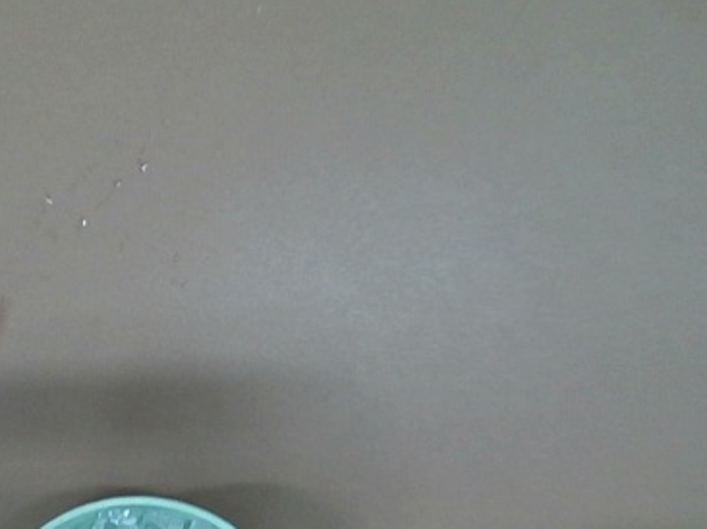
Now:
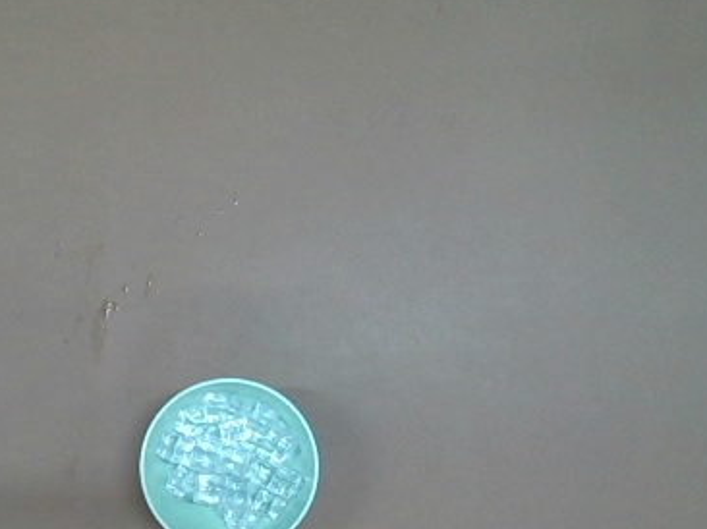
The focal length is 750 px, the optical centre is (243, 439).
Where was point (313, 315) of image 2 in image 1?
[285, 362]
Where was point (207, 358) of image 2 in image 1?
[106, 439]
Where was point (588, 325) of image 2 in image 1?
out of view
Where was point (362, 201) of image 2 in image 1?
[365, 159]
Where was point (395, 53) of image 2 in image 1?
out of view
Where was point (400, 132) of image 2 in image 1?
[431, 31]
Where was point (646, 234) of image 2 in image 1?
out of view
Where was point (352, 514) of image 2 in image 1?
out of view
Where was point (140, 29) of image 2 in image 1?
out of view
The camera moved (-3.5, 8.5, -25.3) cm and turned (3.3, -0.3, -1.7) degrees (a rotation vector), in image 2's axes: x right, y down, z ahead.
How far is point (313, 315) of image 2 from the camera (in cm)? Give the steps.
Same point in image 1: (285, 362)
Lens distortion: small
Corrected for the turn = (285, 362) rotated by (-3.3, 0.3, 1.7) degrees = (290, 407)
Parallax in y = 407 − 315 = 92 px
Pixels from centre = 407 − 439 = -32 px
Depth = (focal length × move down − pixels from centre × move ahead) ÷ parallax = (750 × 8.5 − (-32) × (-25.3)) ÷ 92 = (6375 − 809.6) ÷ 92 = 5565.4 ÷ 92 = 60.5 cm
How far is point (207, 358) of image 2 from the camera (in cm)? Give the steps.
Same point in image 1: (106, 439)
Lens distortion: small
Corrected for the turn = (106, 439) rotated by (-3.3, 0.3, 1.7) degrees = (109, 478)
Parallax in y = 478 − 358 = 120 px
Pixels from centre = 478 − 439 = 39 px
Depth = (focal length × move down − pixels from centre × move ahead) ÷ parallax = (750 × 8.5 − 39 × (-25.3)) ÷ 120 = (6375 − (-986.7)) ÷ 120 = 7361.7 ÷ 120 = 61.3 cm
